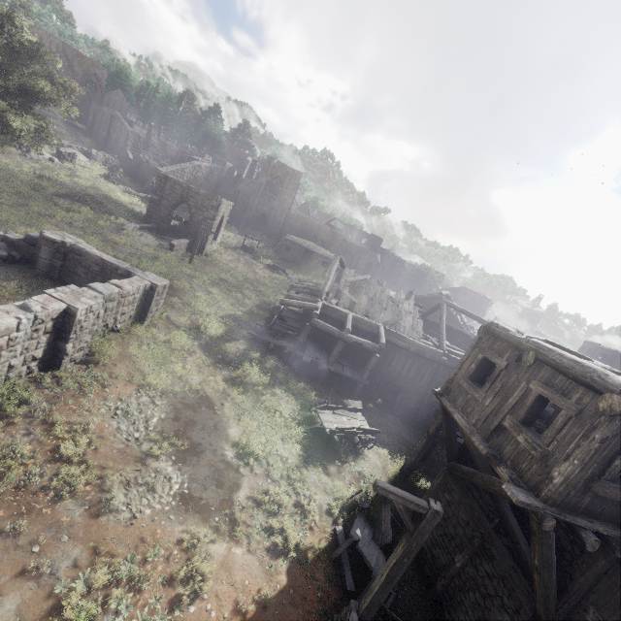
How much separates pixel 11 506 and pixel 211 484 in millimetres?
4771

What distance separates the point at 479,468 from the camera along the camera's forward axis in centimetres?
945

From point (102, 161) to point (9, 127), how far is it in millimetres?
23979

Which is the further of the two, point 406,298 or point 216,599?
point 406,298

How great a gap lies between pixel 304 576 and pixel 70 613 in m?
5.62

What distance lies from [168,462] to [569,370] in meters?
11.4

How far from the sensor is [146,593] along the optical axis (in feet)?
22.6

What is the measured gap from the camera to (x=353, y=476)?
13570mm

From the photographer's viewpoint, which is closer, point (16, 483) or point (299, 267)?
point (16, 483)

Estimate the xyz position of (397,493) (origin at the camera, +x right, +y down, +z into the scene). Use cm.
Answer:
(189, 397, 674)

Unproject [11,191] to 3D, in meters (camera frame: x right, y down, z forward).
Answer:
(-20.41, -8.10, 21.17)

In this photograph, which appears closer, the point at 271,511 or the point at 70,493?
the point at 70,493

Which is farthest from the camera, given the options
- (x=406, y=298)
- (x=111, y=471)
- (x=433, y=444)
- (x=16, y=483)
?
(x=406, y=298)

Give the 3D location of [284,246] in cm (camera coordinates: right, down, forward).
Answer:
(-355, -876, 4281)

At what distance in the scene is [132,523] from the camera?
787 cm

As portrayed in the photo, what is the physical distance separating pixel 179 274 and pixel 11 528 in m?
16.9

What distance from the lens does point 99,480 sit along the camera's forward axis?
8289mm

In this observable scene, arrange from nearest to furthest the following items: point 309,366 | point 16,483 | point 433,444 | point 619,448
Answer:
point 619,448, point 16,483, point 433,444, point 309,366

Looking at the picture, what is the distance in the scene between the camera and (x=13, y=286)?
1306 cm

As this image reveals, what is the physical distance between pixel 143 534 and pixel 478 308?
84.1 meters

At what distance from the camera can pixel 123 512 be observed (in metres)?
8.02

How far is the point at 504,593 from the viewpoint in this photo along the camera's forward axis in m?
8.48

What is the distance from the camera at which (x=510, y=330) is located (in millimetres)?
9508
